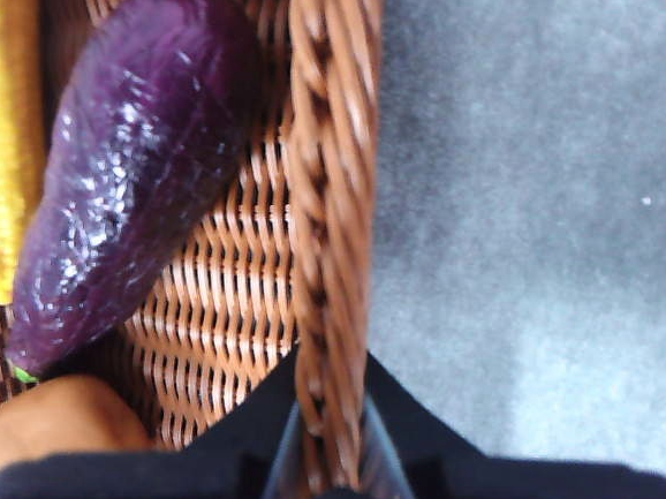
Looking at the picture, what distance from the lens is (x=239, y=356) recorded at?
16.5 centimetres

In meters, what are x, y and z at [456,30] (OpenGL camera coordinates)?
(0.032, 0.056, -0.134)

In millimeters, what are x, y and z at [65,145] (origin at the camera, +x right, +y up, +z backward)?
(-64, 25, -126)

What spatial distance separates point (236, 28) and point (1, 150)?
8.8 cm

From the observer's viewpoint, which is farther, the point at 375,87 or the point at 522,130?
the point at 522,130

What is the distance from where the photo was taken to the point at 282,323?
157mm

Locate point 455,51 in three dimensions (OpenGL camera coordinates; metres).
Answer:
(0.032, 0.051, -0.135)

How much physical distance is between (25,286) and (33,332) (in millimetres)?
16

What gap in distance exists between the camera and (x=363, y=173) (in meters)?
0.09

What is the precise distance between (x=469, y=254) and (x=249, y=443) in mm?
87

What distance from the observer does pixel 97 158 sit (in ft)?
0.41

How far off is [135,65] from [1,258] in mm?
87

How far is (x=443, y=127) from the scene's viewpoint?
0.462 ft

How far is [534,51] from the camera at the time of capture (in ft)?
0.42

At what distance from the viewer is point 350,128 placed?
87mm

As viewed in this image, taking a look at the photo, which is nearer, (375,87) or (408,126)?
(375,87)

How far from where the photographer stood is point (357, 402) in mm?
95

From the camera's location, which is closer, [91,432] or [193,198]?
[193,198]

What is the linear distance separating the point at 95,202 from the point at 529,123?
11.0 cm

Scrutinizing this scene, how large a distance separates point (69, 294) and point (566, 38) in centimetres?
14.4

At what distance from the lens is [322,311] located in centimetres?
9.3

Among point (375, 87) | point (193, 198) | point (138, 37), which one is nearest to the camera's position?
point (375, 87)

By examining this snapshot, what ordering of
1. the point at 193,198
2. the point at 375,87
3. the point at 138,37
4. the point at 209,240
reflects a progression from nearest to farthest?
the point at 375,87 → the point at 138,37 → the point at 193,198 → the point at 209,240
